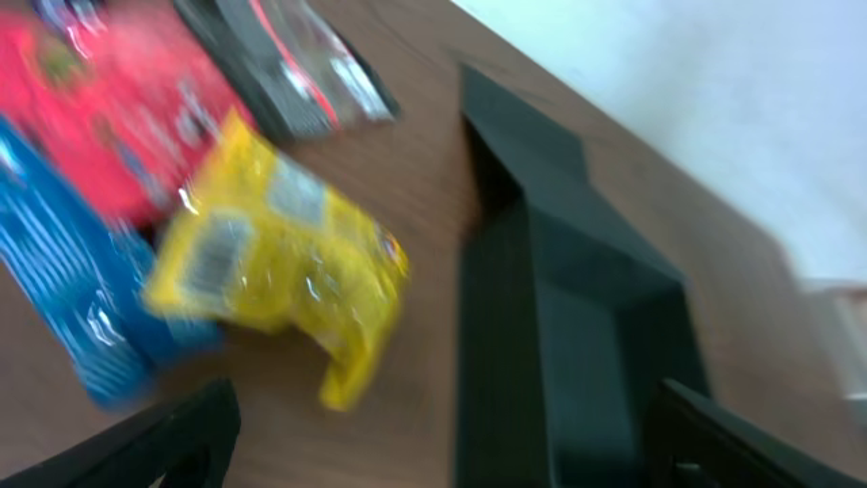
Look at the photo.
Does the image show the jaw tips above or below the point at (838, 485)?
above
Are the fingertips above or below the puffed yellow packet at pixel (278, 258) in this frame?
below
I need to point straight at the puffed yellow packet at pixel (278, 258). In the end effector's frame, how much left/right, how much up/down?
7.5 cm to the left, then 2.7 cm down
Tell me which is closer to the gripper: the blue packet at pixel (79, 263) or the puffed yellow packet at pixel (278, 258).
the puffed yellow packet
